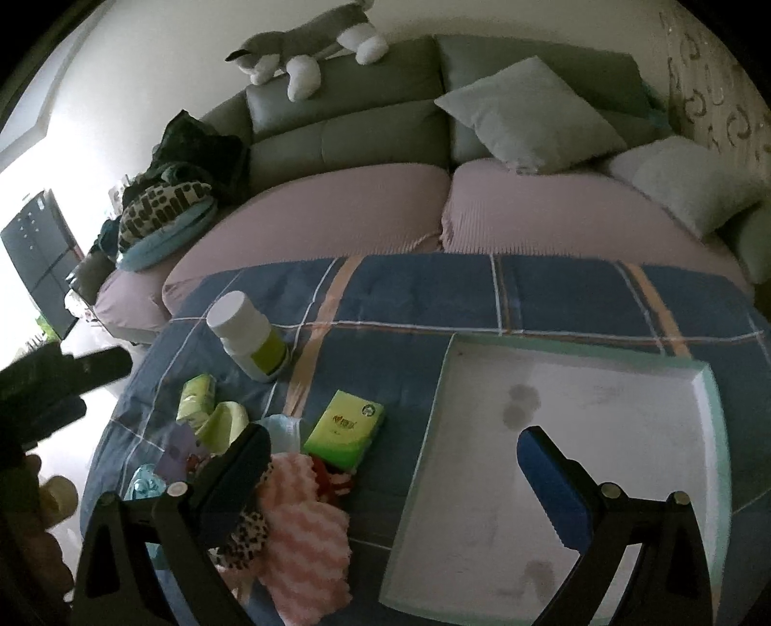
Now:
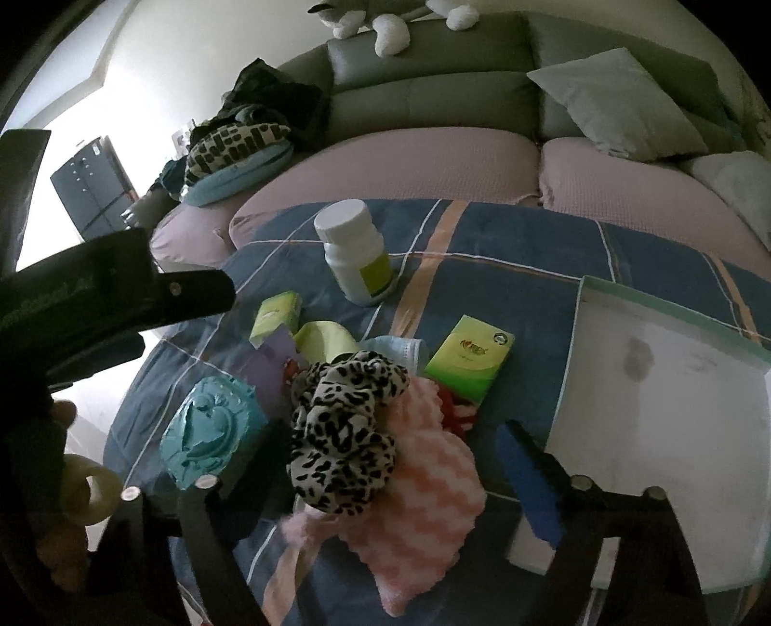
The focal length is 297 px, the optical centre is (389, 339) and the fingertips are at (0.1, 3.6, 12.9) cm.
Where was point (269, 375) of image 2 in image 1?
[175, 469]
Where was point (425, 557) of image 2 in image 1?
[307, 599]
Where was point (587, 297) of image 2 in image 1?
[464, 351]
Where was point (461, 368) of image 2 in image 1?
[333, 442]
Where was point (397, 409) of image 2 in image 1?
[269, 488]
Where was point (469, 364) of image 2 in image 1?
[340, 438]
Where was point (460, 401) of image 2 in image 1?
[335, 470]
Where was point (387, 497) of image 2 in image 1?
[269, 555]
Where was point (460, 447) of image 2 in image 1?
[327, 513]
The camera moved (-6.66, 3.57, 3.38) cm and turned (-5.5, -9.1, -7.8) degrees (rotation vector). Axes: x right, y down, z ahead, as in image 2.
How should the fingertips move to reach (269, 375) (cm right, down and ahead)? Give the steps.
Same point in image 1: (175, 469)
Lens distortion: too large to triangulate
Depth by eye ≈ 14.1 cm
Right of the camera ≈ -6.1 cm
Down from the camera ≈ 1.8 cm
From the fingertips = (right, down, depth) - fingertips = (-6.1, 1.8, 14.1) - (0.1, 3.6, 12.9) = (-6.2, -1.8, 1.2) cm
Between the fingers? no
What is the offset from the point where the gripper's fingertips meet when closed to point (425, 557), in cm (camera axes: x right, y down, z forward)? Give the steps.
Same point in image 1: (307, 599)
Lens distortion: too large to triangulate
Depth by eye ≈ 11.3 cm
Right of the camera ≈ 1.7 cm
Down from the camera ≈ 10.4 cm
From the fingertips = (right, down, depth) - fingertips = (1.7, 10.4, 11.3) - (0.1, 3.6, 12.9) = (1.6, 6.8, -1.6) cm
Between the fingers? no
